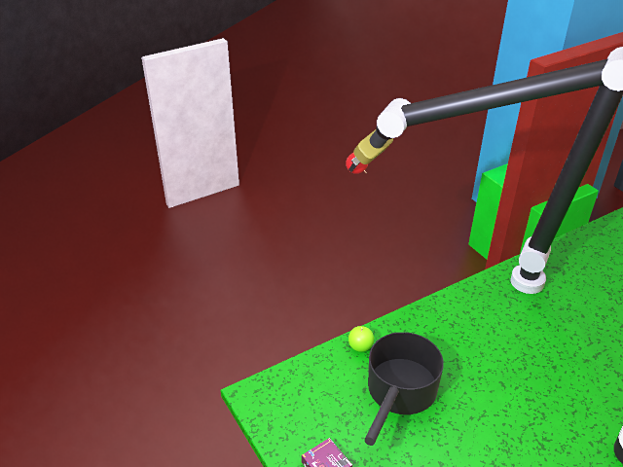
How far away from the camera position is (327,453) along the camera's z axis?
143.2 centimetres

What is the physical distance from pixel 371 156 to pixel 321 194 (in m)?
1.817

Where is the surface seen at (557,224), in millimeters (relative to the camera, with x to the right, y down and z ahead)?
(621, -23, 1707)

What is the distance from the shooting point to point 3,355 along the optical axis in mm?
2712

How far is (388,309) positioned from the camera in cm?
290.9

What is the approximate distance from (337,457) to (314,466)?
52 mm

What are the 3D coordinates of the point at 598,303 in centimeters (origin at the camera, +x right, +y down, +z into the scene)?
(77.3, 18.8, 182.1)

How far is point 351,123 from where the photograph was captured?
4.151 metres

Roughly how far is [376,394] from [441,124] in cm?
286.6

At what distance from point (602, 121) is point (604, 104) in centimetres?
4.1

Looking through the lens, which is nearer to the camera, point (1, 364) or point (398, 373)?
point (398, 373)

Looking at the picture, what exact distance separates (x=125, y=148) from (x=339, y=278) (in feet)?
5.393

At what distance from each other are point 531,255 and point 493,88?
0.489 m

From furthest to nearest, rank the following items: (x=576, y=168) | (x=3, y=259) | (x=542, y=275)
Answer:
(x=3, y=259) > (x=542, y=275) > (x=576, y=168)

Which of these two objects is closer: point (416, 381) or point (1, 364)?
point (416, 381)

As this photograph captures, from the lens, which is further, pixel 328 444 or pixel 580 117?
pixel 580 117

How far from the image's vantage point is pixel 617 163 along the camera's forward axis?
149.39 inches

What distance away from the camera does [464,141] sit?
3.982 meters

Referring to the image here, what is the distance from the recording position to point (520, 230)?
2834 millimetres

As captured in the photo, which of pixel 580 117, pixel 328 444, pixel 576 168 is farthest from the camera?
pixel 580 117

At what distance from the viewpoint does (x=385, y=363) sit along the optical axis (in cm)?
165.4

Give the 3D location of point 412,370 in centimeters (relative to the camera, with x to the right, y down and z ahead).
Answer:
(24.4, 33.2, 163.8)

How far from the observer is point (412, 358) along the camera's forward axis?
165.5 centimetres
